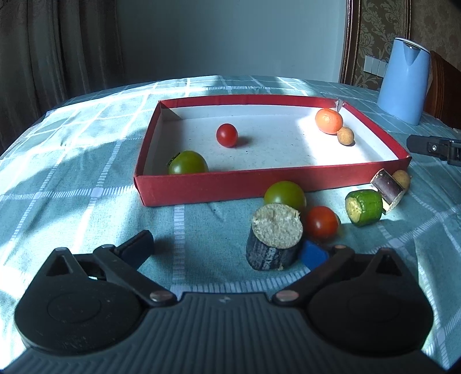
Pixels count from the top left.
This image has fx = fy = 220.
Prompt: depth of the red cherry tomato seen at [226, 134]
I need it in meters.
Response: 0.239 meters

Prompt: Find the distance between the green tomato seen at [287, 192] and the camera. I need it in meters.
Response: 0.154 meters

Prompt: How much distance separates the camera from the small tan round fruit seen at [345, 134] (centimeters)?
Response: 26.0 centimeters

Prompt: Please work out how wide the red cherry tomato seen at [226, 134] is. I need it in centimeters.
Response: 2.5 centimeters

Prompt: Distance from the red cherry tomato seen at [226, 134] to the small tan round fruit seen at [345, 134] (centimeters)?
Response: 16.7 centimeters

